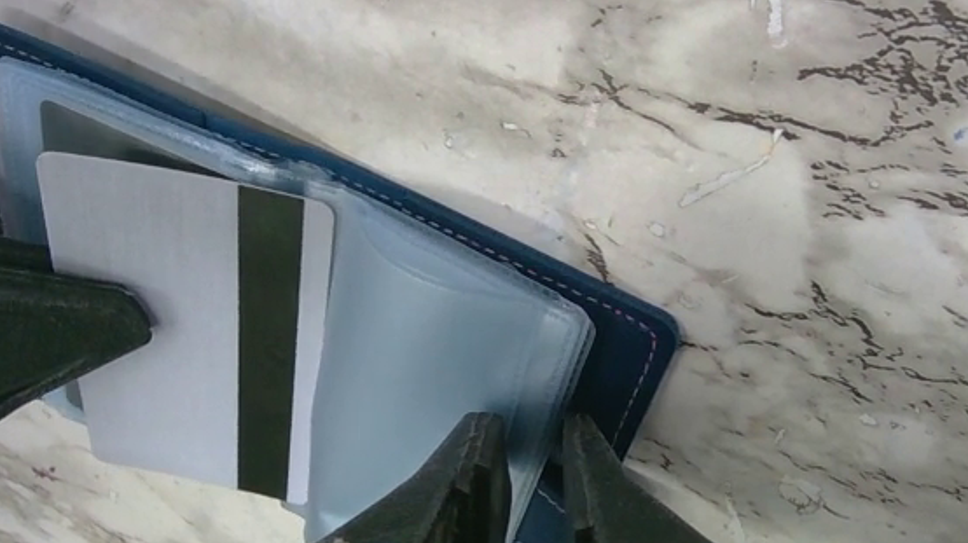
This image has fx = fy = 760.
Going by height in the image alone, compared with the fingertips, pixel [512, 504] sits lower.
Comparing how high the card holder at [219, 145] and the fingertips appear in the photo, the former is higher.
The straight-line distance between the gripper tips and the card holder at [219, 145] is 8.1 centimeters.
